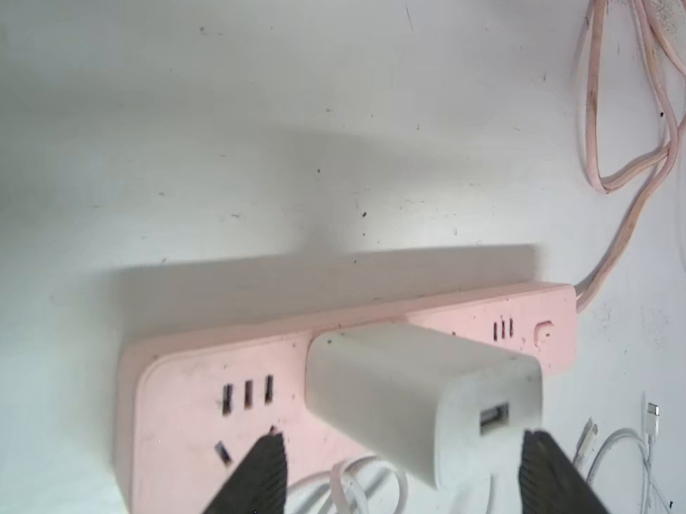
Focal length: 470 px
[request] Asked which side of the pink power strip at [207, 387] the white charger plug at [437, 399] is on, which answer would be the truth, right or left?
(1) right
(2) left
[reply] (1)
[request] Pushing the white charger plug at [437, 399] away from the pink power strip at [207, 387]: left or right, camera view?
(1) left
(2) right
[reply] (2)
